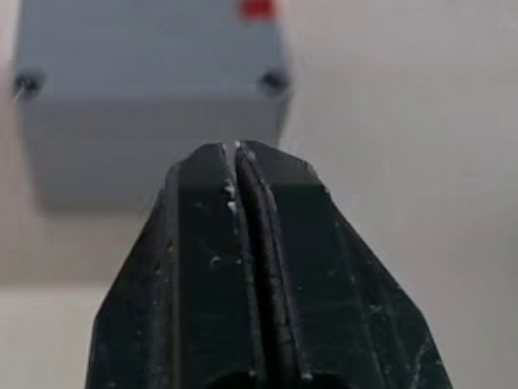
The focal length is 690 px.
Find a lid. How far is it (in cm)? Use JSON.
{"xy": [143, 6], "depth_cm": 19.0}
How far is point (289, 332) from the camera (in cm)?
6.1
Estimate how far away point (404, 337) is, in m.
0.064
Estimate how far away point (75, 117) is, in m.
0.172
